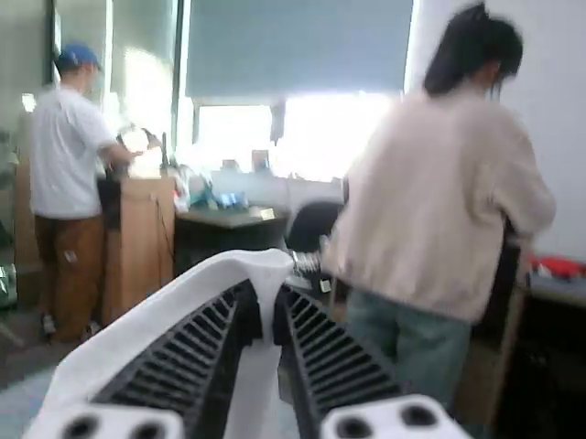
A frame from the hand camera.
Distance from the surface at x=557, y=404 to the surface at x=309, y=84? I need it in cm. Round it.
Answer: 195 cm.
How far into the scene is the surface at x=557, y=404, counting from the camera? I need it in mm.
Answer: 1552 mm.
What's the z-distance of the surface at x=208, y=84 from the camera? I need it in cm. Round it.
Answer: 294 cm.
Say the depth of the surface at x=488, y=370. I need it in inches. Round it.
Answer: 47 in.
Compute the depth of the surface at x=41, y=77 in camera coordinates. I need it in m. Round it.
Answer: 2.57 m.
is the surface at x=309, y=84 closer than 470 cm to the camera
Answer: Yes.
